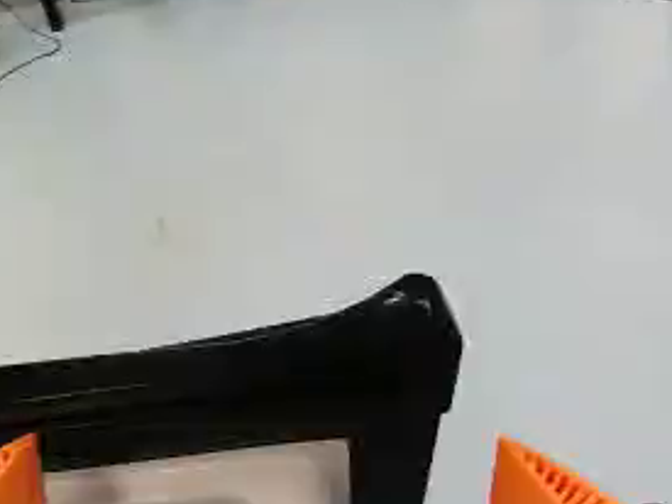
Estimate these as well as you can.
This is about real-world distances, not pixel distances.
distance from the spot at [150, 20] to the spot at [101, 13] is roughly 35 cm
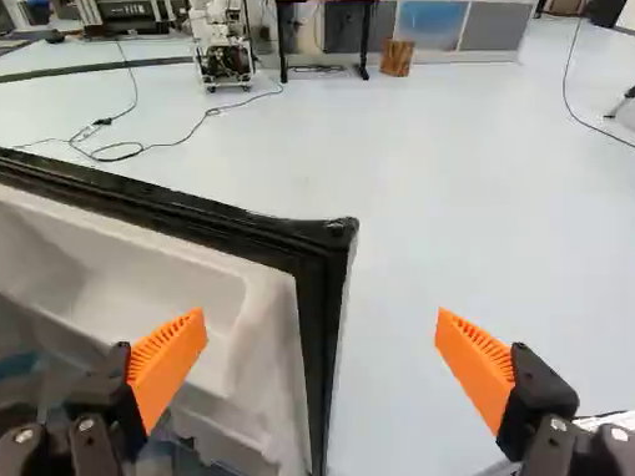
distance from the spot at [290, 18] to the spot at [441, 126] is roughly 208 cm
